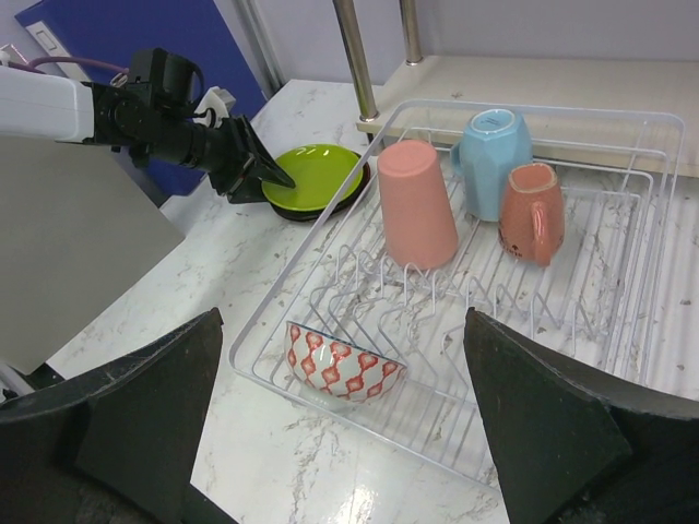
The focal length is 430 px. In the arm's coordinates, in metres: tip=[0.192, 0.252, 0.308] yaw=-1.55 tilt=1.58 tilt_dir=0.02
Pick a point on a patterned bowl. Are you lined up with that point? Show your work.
Patterned bowl: at (345, 371)
Where the gripper would land if lowered vertically: (437, 504)
Error right in the picture ≈ -0.049 m
Error up in the picture ≈ 0.074 m
Picture right, in the arm's axes = (cos(yaw), sin(yaw)) = (cos(-1.55), sin(-1.55)) = (0.021, -1.000)
Picture up, in the arm's axes = (-sin(yaw), cos(yaw)) = (1.000, 0.021)
Move = error right × picture right + error up × picture up = -0.049 × (0.021, -1.000) + 0.074 × (1.000, 0.021) = (0.073, 0.051) m
Goal = tip + move = (0.192, 0.252) + (0.073, 0.051) = (0.265, 0.303) m
Length of the move = √(0.073² + 0.051²) = 0.089 m
Lined up (within 0.02 m)? 0.089 ≥ 0.02, so no
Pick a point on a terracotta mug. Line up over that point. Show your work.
Terracotta mug: at (532, 217)
Where the gripper would land if lowered vertically: (437, 504)
Error right in the picture ≈ 0.133 m
Error up in the picture ≈ 0.222 m
Picture right, in the arm's axes = (cos(yaw), sin(yaw)) = (cos(-1.55), sin(-1.55)) = (0.021, -1.000)
Picture up, in the arm's axes = (-sin(yaw), cos(yaw)) = (1.000, 0.021)
Move = error right × picture right + error up × picture up = 0.133 × (0.021, -1.000) + 0.222 × (1.000, 0.021) = (0.225, -0.128) m
Goal = tip + move = (0.192, 0.252) + (0.225, -0.128) = (0.417, 0.124) m
Length of the move = √(0.225² + (-0.128)²) = 0.259 m
Lined up to begin with (within 0.02 m)? 0.259 ≥ 0.02, so no
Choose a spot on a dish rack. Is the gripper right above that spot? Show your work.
Dish rack: at (585, 306)
Where the gripper would land if lowered vertically: (437, 504)
Error right in the picture ≈ 0.177 m
Error up in the picture ≈ 0.172 m
Picture right, in the arm's axes = (cos(yaw), sin(yaw)) = (cos(-1.55), sin(-1.55)) = (0.021, -1.000)
Picture up, in the arm's axes = (-sin(yaw), cos(yaw)) = (1.000, 0.021)
Move = error right × picture right + error up × picture up = 0.177 × (0.021, -1.000) + 0.172 × (1.000, 0.021) = (0.176, -0.173) m
Goal = tip + move = (0.192, 0.252) + (0.176, -0.173) = (0.368, 0.079) m
Length of the move = √(0.176² + (-0.173)²) = 0.247 m
Lined up (within 0.02 m)? 0.247 ≥ 0.02, so no
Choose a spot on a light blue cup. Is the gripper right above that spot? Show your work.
Light blue cup: at (494, 146)
Where the gripper would land if lowered vertically: (437, 504)
Error right in the picture ≈ 0.115 m
Error up in the picture ≈ 0.302 m
Picture right, in the arm's axes = (cos(yaw), sin(yaw)) = (cos(-1.55), sin(-1.55)) = (0.021, -1.000)
Picture up, in the arm's axes = (-sin(yaw), cos(yaw)) = (1.000, 0.021)
Move = error right × picture right + error up × picture up = 0.115 × (0.021, -1.000) + 0.302 × (1.000, 0.021) = (0.304, -0.109) m
Goal = tip + move = (0.192, 0.252) + (0.304, -0.109) = (0.496, 0.143) m
Length of the move = √(0.304² + (-0.109)²) = 0.323 m
Lined up (within 0.02 m)? 0.323 ≥ 0.02, so no
